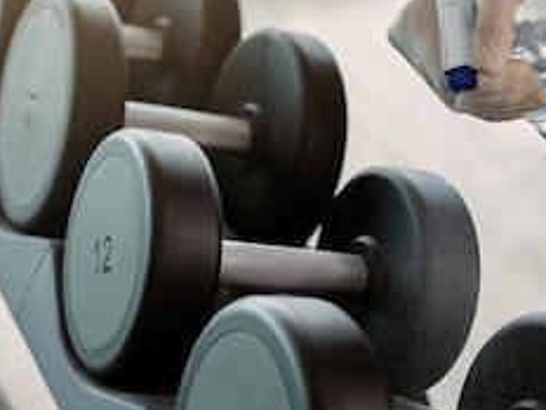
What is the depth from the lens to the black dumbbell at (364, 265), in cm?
106.8
